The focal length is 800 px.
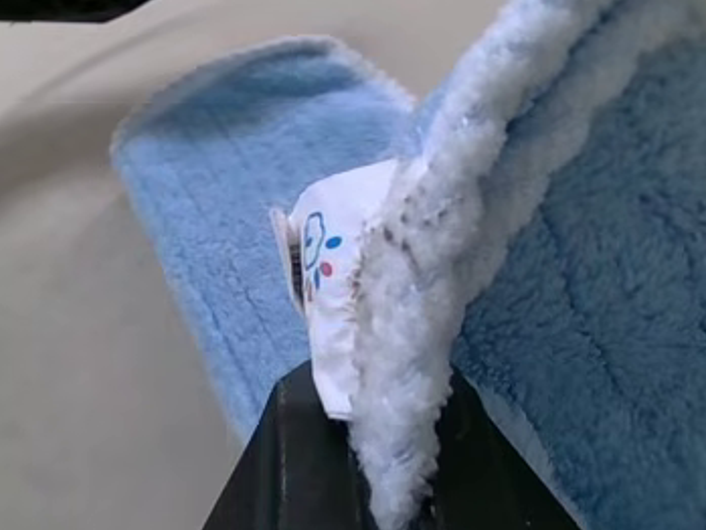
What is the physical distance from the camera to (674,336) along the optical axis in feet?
0.318

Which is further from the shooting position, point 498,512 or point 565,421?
point 565,421

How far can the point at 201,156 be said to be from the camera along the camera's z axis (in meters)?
0.290

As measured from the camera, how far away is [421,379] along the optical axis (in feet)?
0.210

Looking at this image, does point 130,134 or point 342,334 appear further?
point 130,134

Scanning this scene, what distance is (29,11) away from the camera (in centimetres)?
29.2

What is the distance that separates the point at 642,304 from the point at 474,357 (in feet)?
0.067

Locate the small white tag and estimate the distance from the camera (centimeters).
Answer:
[330, 257], 8.3 centimeters

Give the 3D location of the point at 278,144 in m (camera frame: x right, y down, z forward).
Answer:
(-0.027, -0.042, 0.284)

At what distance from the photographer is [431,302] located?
0.063 metres

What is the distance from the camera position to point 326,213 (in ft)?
0.285

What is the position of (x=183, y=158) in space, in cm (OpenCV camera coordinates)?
(-6.2, -3.9, 29.1)

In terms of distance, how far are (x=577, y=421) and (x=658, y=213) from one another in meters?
0.027

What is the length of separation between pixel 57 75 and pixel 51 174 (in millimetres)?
84

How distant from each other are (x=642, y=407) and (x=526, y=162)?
0.045 meters

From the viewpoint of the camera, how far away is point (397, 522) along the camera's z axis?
6.3cm

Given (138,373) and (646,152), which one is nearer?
(646,152)

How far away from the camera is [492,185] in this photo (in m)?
0.067
